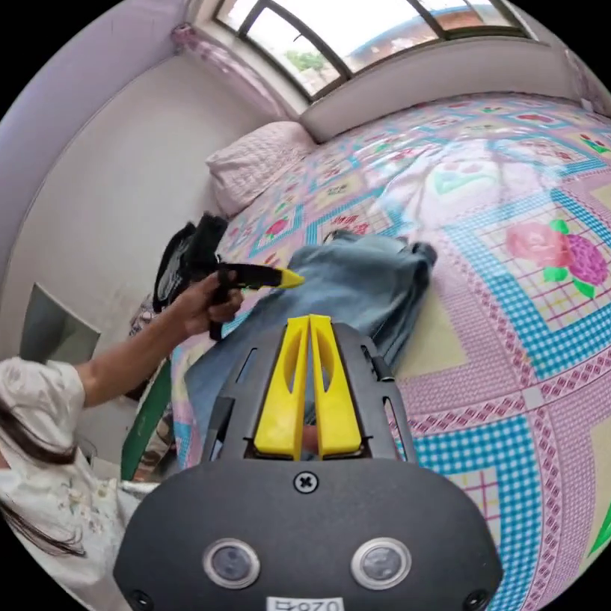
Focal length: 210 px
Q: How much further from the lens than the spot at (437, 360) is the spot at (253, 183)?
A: 140.0 cm
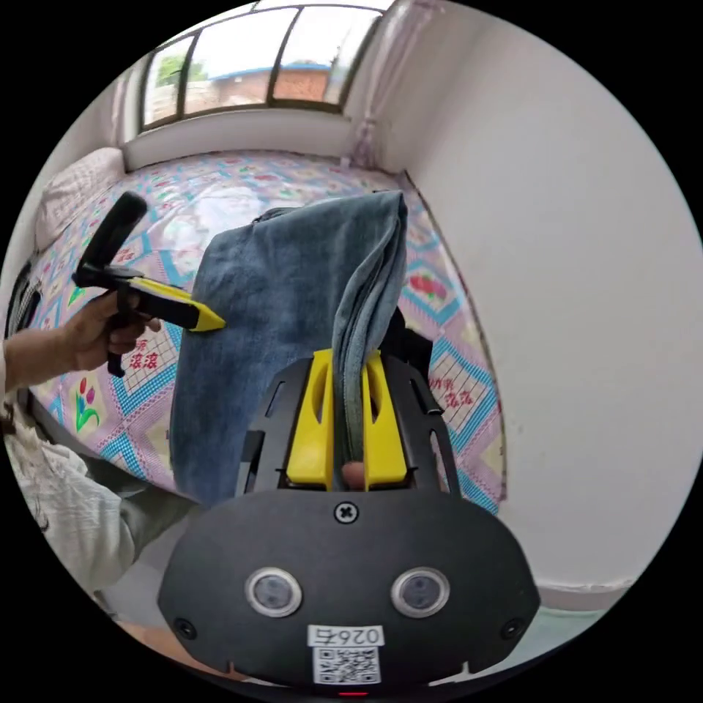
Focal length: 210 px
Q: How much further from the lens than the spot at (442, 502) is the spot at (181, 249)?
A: 45.5 cm
